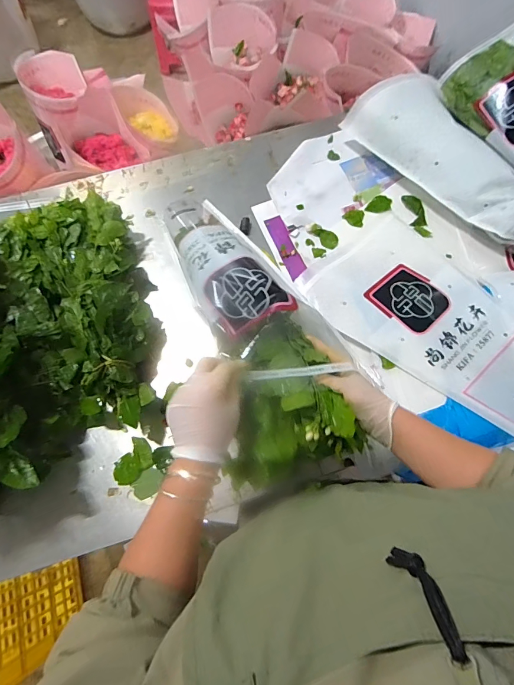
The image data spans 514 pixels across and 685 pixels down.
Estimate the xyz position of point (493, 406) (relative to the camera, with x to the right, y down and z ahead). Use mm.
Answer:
(392, 107, 586)

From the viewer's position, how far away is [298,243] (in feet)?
2.556

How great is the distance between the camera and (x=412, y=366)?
633 mm

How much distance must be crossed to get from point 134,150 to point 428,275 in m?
0.911

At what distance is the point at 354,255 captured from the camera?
2.476 ft

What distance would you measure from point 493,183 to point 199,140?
77.8cm

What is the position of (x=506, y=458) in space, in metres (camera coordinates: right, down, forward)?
(0.264, 0.123, 0.371)

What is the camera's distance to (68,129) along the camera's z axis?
106.2 centimetres

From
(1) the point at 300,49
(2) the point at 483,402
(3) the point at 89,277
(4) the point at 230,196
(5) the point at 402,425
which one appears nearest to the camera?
(5) the point at 402,425

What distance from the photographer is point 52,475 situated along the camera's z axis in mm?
642

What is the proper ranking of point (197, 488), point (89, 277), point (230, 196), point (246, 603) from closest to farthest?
point (246, 603), point (197, 488), point (89, 277), point (230, 196)

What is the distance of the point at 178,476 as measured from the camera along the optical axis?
14.66 inches

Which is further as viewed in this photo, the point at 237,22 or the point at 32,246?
the point at 237,22

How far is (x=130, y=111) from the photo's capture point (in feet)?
3.733

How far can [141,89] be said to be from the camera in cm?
112.8

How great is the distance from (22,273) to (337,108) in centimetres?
80.1

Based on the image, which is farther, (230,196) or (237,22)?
(237,22)

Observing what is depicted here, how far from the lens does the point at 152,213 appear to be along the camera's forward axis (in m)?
0.825

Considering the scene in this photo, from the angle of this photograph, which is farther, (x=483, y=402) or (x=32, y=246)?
(x=32, y=246)

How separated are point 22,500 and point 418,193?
37.99 inches

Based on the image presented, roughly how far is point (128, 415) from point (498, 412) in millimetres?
608

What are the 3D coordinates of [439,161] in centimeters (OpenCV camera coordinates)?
(36.5, -36.0, 73.0)

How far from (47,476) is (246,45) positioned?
4.036 ft
